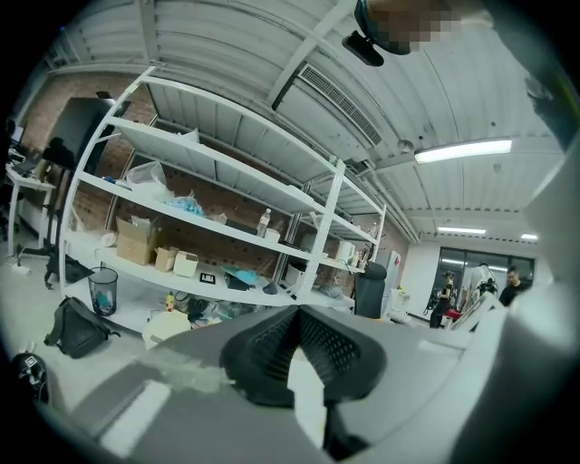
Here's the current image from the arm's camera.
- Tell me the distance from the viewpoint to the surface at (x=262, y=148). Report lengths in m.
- 1.158 m.
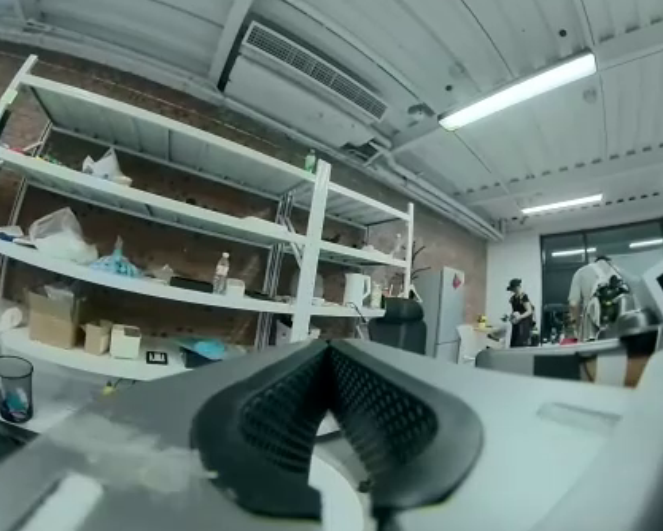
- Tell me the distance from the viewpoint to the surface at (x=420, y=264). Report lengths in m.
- 3.056 m.
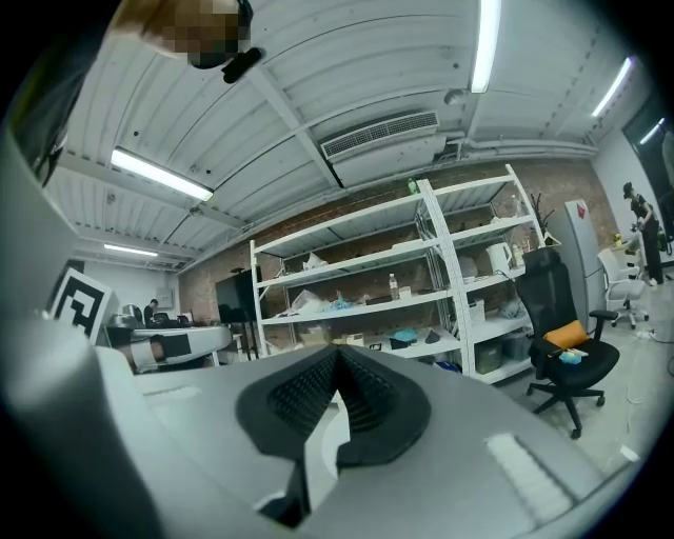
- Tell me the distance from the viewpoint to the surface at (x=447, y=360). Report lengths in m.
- 1.336 m.
